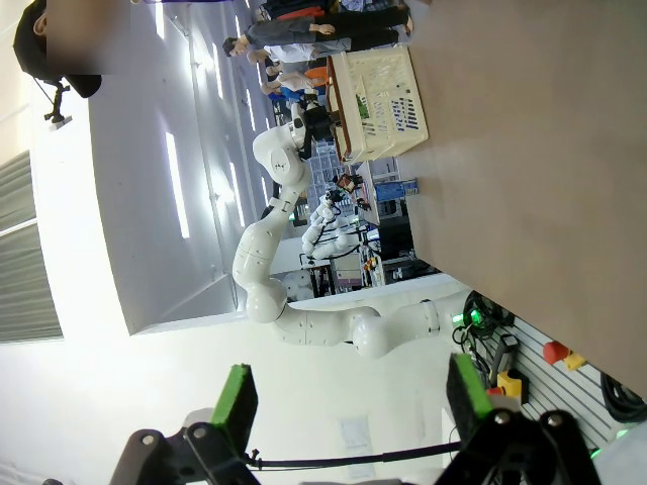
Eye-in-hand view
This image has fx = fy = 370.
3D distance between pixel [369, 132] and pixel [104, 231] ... 1.71 meters
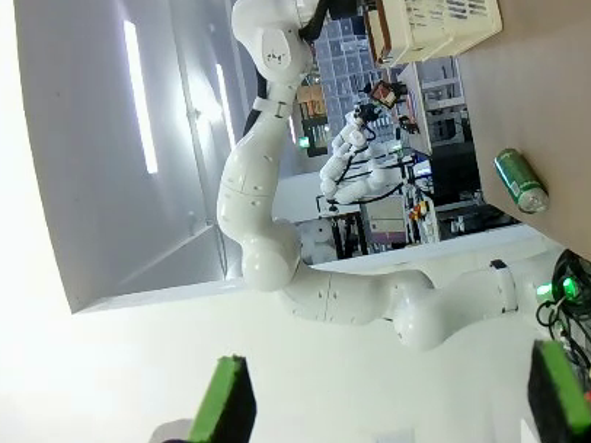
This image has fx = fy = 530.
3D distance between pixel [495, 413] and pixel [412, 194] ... 1.31 meters
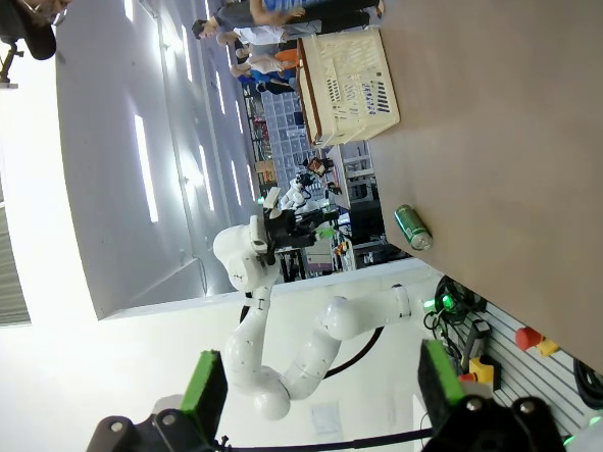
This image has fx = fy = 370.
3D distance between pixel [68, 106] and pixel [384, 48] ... 1.94 meters
